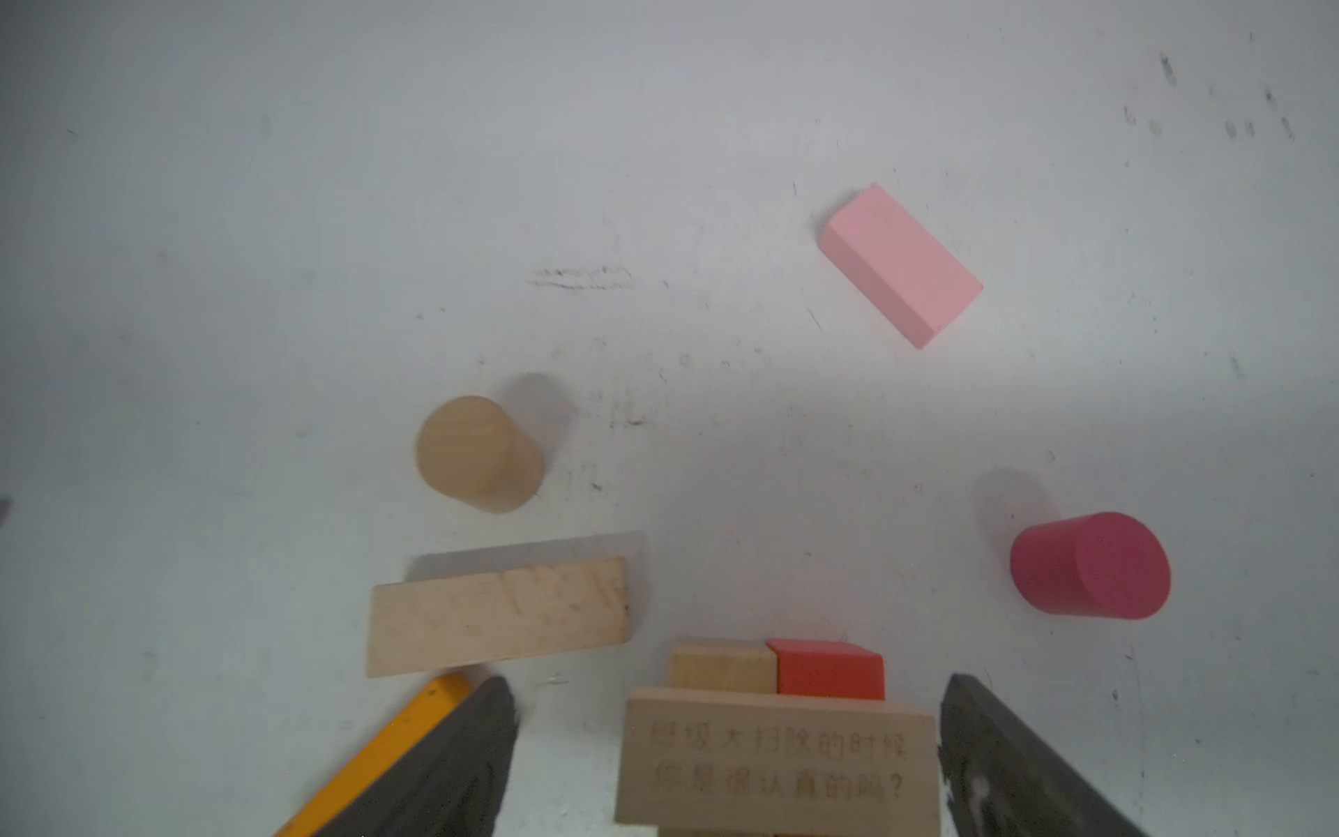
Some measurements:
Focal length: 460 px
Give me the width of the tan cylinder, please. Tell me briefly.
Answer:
3.8 cm, roughly.
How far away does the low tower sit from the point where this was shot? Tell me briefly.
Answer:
The camera is 10.7 cm from the low tower.
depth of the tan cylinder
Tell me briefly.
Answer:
About 13.6 cm from the camera.
